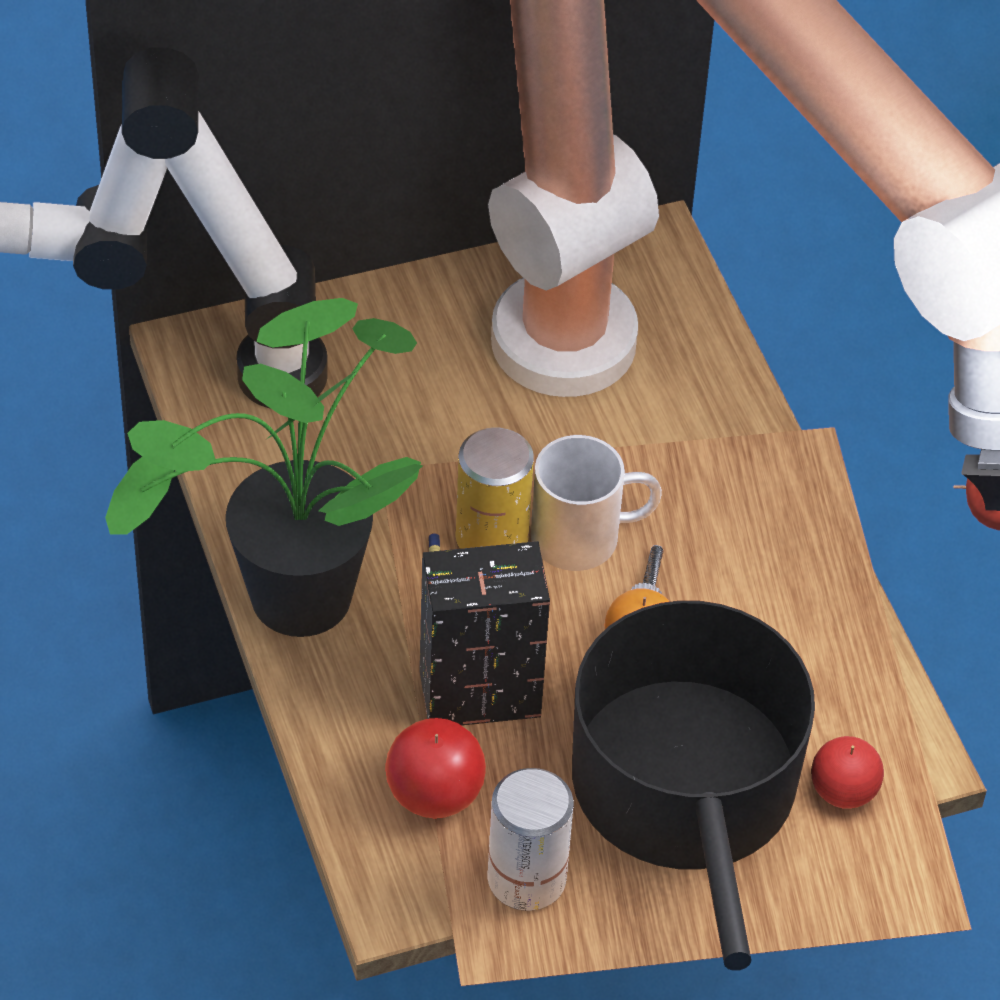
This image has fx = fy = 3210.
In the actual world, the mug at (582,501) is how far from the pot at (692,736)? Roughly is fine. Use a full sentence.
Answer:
The mug at (582,501) and the pot at (692,736) are 27 centimeters apart.
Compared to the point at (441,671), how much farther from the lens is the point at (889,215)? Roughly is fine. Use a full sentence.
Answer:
The point at (889,215) sits deeper in the scene than the point at (441,671), by 136 centimeters.
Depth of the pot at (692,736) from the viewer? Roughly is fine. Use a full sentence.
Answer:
Seen from the camera, the pot at (692,736) lies at a depth of 278 centimeters.
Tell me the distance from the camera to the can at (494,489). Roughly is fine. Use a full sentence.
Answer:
The distance from the camera to the can at (494,489) comes out to 280 centimeters.
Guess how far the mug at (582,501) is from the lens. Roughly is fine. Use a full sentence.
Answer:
The picture puts the mug at (582,501) at a depth of 294 centimeters.
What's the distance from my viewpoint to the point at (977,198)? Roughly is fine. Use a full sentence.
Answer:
Relative to the camera, the point at (977,198) sits at a depth of 243 centimeters.
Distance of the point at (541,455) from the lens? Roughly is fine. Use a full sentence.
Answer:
In camera coordinates, the point at (541,455) has a depth of 285 centimeters.
